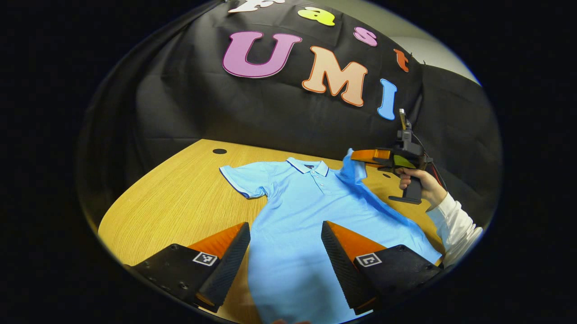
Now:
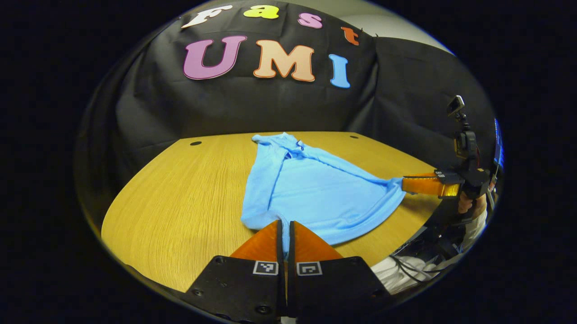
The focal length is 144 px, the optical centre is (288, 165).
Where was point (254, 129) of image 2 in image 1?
[287, 148]
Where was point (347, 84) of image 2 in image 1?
[392, 116]
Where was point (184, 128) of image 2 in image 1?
[209, 128]
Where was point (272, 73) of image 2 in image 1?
[322, 88]
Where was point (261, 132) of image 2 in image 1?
[294, 153]
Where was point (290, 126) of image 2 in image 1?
[327, 152]
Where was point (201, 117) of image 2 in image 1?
[231, 121]
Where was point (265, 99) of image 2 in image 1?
[308, 117]
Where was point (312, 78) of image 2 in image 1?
[360, 103]
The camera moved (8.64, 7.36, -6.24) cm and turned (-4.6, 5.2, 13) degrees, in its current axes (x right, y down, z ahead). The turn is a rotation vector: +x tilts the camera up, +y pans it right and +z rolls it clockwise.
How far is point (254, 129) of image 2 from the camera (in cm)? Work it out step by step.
In image 1: (287, 148)
Lens distortion: too large to triangulate
Depth ≈ 69.0 cm
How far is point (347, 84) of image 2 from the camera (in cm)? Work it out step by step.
In image 1: (392, 116)
Lens distortion: too large to triangulate
Depth ≈ 72.3 cm
